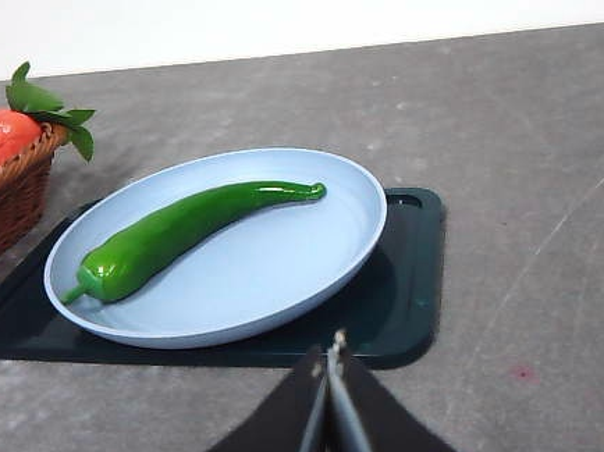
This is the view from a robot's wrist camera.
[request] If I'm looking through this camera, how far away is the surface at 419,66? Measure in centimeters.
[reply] Close to 64.8 centimeters.
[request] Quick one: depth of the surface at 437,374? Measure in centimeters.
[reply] The surface at 437,374 sits about 28.2 centimeters away.
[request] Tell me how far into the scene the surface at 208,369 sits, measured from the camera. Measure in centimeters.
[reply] It's roughly 31.4 centimeters from the lens.
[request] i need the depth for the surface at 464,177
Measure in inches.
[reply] About 17.1 inches.
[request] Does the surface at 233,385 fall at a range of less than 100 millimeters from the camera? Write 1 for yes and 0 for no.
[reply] 0
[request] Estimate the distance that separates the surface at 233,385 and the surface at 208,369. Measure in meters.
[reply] About 0.020 meters, straight-line.
